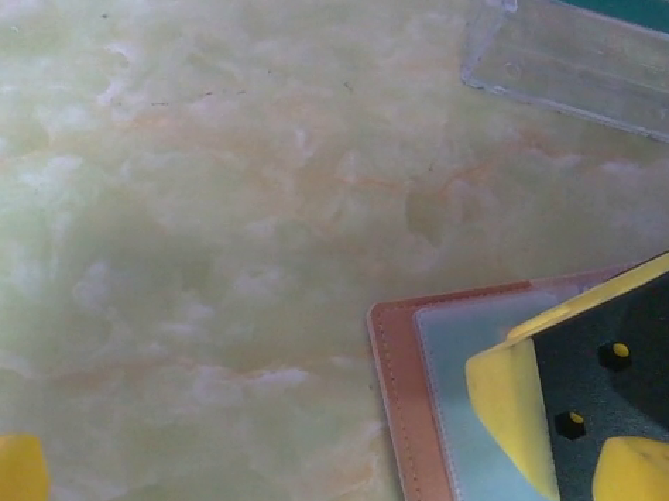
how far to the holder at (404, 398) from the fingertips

0.085 m

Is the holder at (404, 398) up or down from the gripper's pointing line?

down

